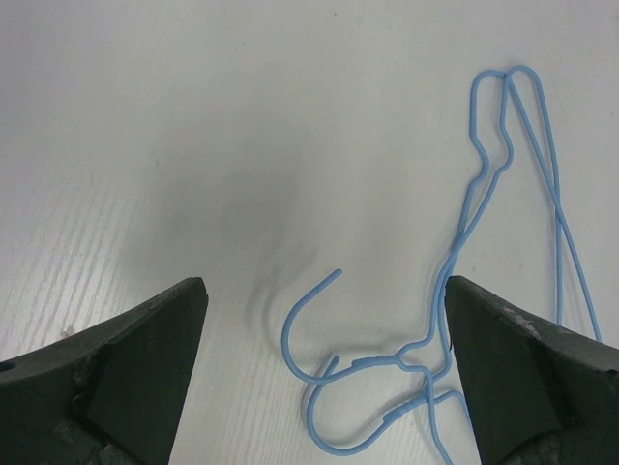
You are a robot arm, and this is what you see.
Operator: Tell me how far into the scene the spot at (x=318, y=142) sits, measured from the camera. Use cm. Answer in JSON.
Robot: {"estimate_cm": 25.2}
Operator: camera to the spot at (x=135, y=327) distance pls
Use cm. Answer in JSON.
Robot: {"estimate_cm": 9.7}
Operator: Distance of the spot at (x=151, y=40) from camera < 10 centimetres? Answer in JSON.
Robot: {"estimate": false}
